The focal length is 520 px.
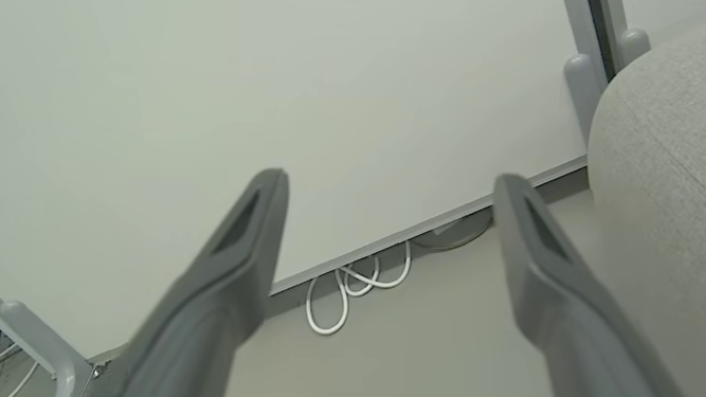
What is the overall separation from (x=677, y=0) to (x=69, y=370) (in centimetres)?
110.6

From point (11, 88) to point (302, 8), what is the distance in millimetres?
387

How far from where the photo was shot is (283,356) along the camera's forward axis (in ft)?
2.798

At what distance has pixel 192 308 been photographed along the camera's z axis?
0.077 metres

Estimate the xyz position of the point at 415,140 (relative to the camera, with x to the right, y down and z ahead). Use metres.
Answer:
(0.089, -0.084, 0.733)

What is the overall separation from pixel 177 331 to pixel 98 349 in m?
0.989

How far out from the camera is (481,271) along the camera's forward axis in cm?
79.4

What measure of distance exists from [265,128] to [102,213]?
0.280 m

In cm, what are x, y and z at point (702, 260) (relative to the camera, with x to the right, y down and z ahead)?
(20.0, 3.6, 28.1)

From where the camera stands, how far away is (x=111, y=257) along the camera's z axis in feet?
2.724

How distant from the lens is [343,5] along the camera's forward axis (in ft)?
2.057

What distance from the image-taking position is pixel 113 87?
2.226 feet

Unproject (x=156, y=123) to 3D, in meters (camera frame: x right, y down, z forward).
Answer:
(-0.263, -0.102, 0.708)

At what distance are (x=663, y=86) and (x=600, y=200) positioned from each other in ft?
0.392

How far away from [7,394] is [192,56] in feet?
3.026

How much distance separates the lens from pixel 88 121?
70.4 centimetres

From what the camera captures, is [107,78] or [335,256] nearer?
[107,78]

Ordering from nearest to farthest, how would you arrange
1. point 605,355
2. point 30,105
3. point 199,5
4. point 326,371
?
point 605,355 < point 199,5 < point 30,105 < point 326,371

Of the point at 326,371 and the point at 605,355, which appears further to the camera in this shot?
the point at 326,371

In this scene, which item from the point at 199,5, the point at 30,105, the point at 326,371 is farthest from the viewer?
the point at 326,371

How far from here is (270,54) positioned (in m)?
0.659

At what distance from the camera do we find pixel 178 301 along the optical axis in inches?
3.07

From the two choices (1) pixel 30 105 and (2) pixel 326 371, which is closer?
(1) pixel 30 105
